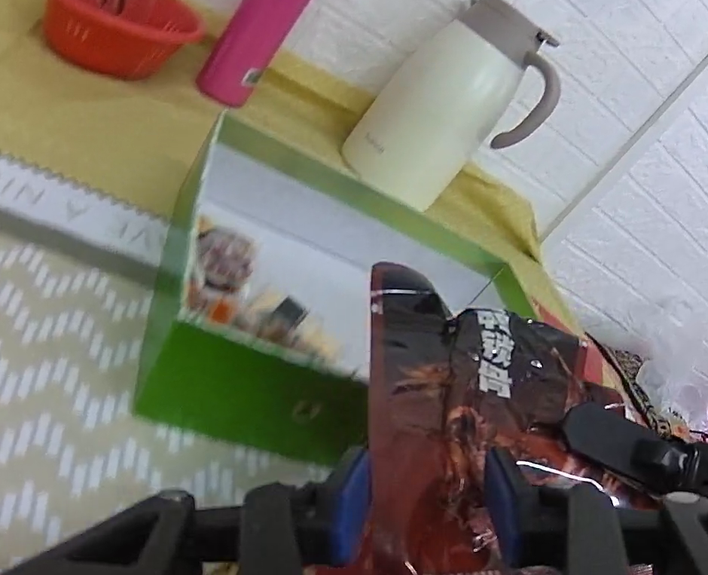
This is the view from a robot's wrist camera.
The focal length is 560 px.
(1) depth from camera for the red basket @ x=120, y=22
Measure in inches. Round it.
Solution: 16 in.
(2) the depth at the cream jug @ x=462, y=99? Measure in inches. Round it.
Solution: 23 in.
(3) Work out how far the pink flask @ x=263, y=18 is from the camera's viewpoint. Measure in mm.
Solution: 522 mm.
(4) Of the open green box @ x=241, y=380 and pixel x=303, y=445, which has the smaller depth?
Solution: The open green box @ x=241, y=380.
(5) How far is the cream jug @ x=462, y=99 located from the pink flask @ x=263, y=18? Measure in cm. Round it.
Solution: 23 cm.
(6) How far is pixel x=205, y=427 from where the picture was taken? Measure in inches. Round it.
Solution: 10 in.
